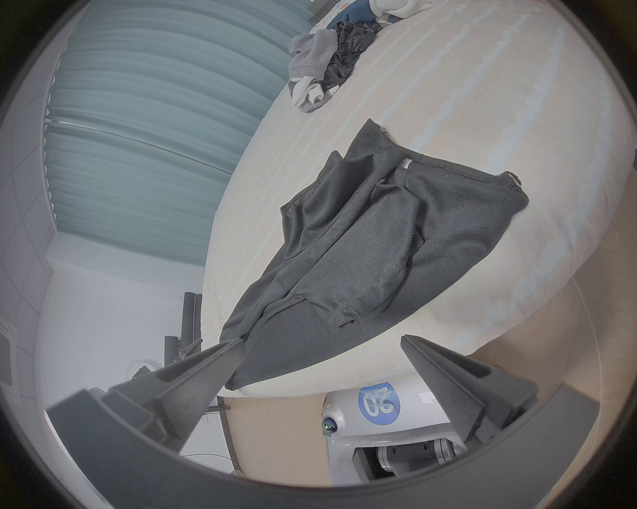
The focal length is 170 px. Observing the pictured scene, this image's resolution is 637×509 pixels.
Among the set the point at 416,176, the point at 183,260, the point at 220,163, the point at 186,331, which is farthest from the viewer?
the point at 183,260

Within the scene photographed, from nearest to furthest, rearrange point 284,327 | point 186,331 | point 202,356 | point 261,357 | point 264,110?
point 202,356 < point 284,327 < point 261,357 < point 264,110 < point 186,331

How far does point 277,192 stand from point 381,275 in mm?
330

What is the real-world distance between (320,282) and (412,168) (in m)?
0.152

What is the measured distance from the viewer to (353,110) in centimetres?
23.8

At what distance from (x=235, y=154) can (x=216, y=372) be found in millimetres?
1807

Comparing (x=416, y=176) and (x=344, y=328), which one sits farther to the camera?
(x=344, y=328)

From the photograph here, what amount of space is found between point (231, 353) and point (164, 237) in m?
2.587

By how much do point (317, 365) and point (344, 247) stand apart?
140 mm

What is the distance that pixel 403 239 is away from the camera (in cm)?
12.7

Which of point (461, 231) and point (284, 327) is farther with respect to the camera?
point (284, 327)

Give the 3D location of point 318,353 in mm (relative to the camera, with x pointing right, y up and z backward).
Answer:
(1, -112, -177)

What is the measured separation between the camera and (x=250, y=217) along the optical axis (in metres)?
0.508

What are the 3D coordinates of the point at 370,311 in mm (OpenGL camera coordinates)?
(45, -49, -139)

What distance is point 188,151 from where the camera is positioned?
119.4 centimetres

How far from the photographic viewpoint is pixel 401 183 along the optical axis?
0.141m

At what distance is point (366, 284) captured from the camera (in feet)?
0.476

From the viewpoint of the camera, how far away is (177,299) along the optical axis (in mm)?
1914

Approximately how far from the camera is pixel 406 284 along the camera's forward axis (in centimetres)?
12.2

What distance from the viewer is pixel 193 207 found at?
5.370 ft

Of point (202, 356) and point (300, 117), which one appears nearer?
point (202, 356)

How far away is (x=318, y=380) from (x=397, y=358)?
11.7cm

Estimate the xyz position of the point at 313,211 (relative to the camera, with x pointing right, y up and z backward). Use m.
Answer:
(-0.006, 0.061, -0.241)
